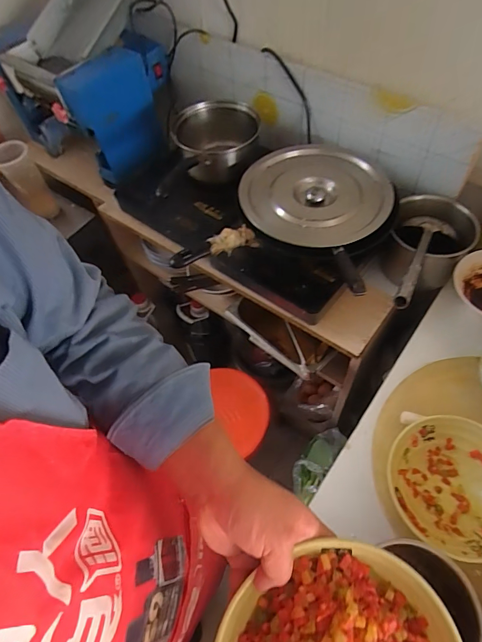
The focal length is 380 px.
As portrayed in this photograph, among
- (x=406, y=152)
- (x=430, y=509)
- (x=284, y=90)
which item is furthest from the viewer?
(x=284, y=90)

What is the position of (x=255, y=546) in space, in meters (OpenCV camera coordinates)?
(0.012, 0.171, 0.278)

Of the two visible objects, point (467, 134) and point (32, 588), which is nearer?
point (32, 588)

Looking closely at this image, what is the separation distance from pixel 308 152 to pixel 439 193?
0.27 m

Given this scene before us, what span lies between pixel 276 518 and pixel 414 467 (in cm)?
35.8

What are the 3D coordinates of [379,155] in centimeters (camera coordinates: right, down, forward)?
(27.8, -32.7, 77.0)

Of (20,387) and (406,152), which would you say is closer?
(20,387)

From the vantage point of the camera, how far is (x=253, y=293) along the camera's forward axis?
0.78 metres

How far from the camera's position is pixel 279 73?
795mm

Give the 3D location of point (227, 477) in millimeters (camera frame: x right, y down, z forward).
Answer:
(-10, 125, 299)

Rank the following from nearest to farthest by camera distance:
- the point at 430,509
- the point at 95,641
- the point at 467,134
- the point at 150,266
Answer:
the point at 95,641, the point at 430,509, the point at 467,134, the point at 150,266

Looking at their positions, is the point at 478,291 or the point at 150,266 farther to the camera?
the point at 150,266

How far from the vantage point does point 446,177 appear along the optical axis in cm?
72.5

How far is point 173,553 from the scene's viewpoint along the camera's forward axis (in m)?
0.37

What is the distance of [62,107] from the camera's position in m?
0.87

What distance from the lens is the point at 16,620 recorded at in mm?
185

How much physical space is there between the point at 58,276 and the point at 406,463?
514 millimetres

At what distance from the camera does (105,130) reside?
2.950 ft

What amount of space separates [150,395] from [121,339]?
2.36 inches

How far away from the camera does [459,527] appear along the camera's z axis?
48.9 cm

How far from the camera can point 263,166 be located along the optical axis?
0.80m

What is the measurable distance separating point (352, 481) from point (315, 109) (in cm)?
72.6

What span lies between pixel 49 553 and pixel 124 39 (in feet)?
3.32
